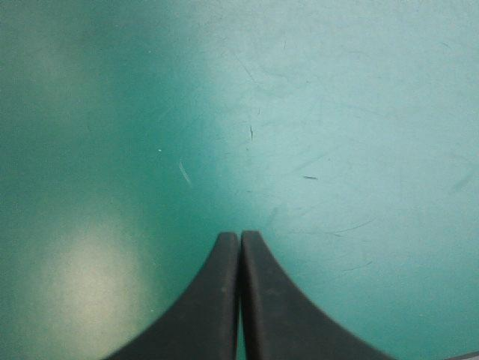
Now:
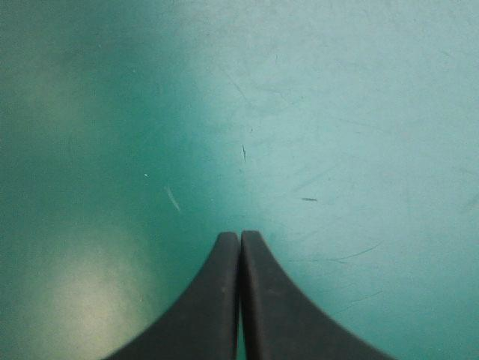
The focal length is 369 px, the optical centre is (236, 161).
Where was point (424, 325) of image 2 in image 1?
[409, 293]
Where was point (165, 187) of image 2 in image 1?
[178, 163]
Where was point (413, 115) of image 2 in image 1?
[411, 101]
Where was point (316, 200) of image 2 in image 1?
[316, 178]
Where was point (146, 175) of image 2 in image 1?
[159, 150]
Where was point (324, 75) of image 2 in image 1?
[329, 61]
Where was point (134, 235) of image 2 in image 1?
[148, 205]
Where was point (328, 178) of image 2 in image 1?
[329, 159]
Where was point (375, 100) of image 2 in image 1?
[376, 87]
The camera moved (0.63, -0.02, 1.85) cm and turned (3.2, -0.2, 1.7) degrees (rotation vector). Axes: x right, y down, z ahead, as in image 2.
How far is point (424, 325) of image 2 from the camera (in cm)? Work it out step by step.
Same point in image 1: (409, 293)
Lens distortion: small
With the camera's turn undone = (409, 293) rotated by (-3.2, 0.2, -1.7) degrees = (419, 312)
Shift in y = 312 - 325 = -13 px
Pixels from centre = 312 - 161 = 151 px
Depth = (focal length * move down - pixels from centre * move ahead) / shift = (369 * (-0.02) - 151 * 1.85) / (-13) = (-7.38 - 279.35) / (-13) = -286.73 / (-13) = 22.1 cm
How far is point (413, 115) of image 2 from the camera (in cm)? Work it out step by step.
Same point in image 1: (411, 101)
Lens distortion: small
With the camera's turn undone = (411, 101) rotated by (-3.2, 0.2, -1.7) degrees = (410, 117)
Shift in x = 410 - 413 = -3 px, too small to triangulate
Depth by eye ≈ 24.5 cm
